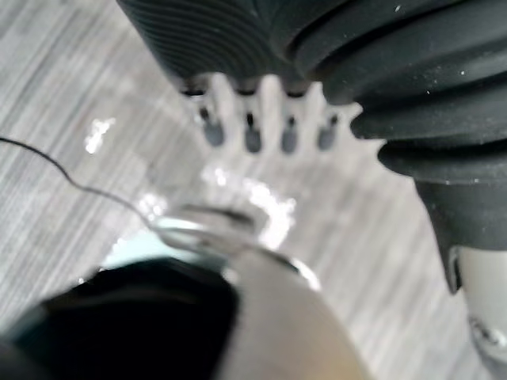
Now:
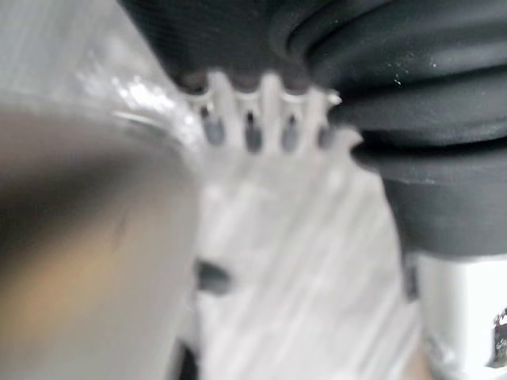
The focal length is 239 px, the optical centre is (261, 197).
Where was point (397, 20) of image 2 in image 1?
on the gripper
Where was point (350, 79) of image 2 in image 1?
on the gripper
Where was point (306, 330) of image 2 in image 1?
out of view
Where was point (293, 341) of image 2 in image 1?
out of view
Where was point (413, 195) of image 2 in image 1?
on the gripper
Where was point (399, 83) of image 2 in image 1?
on the gripper
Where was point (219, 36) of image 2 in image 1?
on the gripper
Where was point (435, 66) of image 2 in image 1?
on the gripper
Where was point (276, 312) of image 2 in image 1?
out of view
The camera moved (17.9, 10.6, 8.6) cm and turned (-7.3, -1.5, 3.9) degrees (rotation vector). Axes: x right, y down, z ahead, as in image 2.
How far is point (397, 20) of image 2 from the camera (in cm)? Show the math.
In image 1: it moves with the camera, so can't triangulate
Depth by eye ≈ 4.6 cm
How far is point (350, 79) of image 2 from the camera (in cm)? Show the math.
In image 1: it moves with the camera, so can't triangulate
Depth by eye ≈ 6.1 cm
